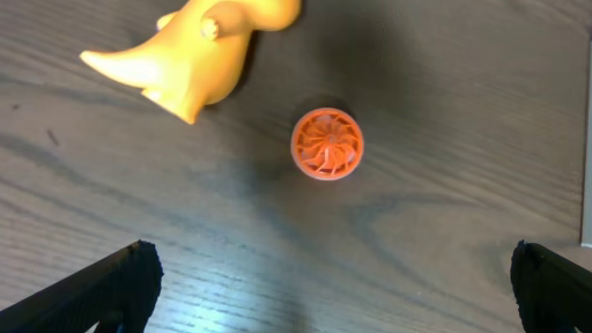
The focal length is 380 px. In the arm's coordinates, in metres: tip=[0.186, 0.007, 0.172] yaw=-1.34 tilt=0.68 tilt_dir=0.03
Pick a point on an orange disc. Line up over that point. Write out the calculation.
Orange disc: pixel (327, 135)
Spot straight below the gripper: (289, 227)
Gap right in the image ≈ 0.023 m
Gap up in the image ≈ 0.063 m
Image right, in the arm's axes = (cos(yaw), sin(yaw)) = (cos(-1.34), sin(-1.34)) = (0.229, -0.973)
Image up, in the arm's axes = (-sin(yaw), cos(yaw)) = (0.973, 0.229)
Move = gap right · image right + gap up · image up = 0.023 · (0.229, -0.973) + 0.063 · (0.973, 0.229) = (0.067, -0.008) m
Target = tip + move = (0.186, 0.007) + (0.067, -0.008) = (0.253, -0.001) m
Length of the move = √(0.067² + (-0.008)²) = 0.067 m
Lined up already (within 0.02 m)? 0.067 ≥ 0.02, so no
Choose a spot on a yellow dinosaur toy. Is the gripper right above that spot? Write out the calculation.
Yellow dinosaur toy: pixel (184, 66)
Spot straight below the gripper: (289, 227)
Gap right in the image ≈ -0.070 m
Gap up in the image ≈ 0.096 m
Image right, in the arm's axes = (cos(yaw), sin(yaw)) = (cos(-1.34), sin(-1.34)) = (0.229, -0.973)
Image up, in the arm's axes = (-sin(yaw), cos(yaw)) = (0.973, 0.229)
Move = gap right · image right + gap up · image up = -0.070 · (0.229, -0.973) + 0.096 · (0.973, 0.229) = (0.077, 0.090) m
Target = tip + move = (0.186, 0.007) + (0.077, 0.090) = (0.263, 0.097) m
Length of the move = √(0.077² + 0.090²) = 0.118 m
Lined up (within 0.02 m)? 0.118 ≥ 0.02, so no
